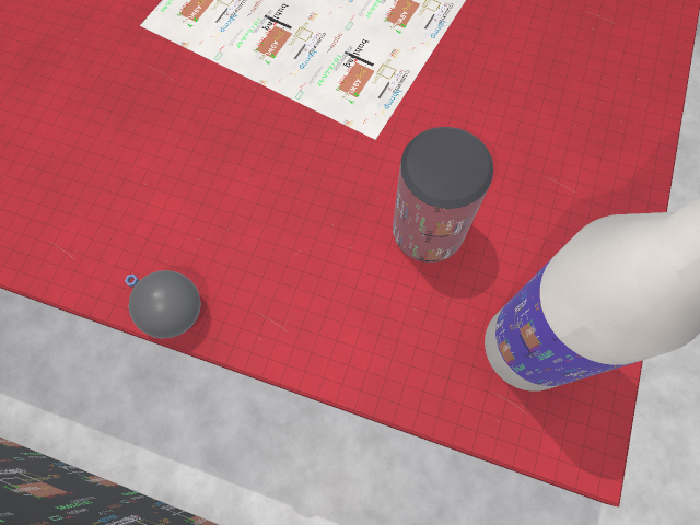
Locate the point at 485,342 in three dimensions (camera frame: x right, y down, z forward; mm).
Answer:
(116, 69, 445)

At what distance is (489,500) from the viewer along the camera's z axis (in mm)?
1020

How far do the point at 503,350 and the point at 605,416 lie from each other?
11.3 centimetres

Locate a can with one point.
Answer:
(440, 191)

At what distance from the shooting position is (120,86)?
1.792ft

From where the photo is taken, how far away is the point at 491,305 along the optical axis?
1.501 feet

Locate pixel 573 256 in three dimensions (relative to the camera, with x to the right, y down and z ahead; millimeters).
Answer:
(115, -3, 268)

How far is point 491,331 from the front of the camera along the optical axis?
0.424 m

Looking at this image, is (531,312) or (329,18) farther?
(329,18)

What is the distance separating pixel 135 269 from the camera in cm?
47.8

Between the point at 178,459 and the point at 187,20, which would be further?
the point at 178,459

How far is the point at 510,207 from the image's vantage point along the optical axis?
0.488 metres

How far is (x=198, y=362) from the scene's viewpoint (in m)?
1.125

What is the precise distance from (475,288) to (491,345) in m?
0.060

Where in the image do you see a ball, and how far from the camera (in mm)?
[164,304], 410 mm

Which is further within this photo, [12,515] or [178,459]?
[178,459]

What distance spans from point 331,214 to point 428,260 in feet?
0.330

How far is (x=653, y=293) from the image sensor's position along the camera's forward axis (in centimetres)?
22.9

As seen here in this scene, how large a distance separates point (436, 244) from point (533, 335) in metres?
0.123
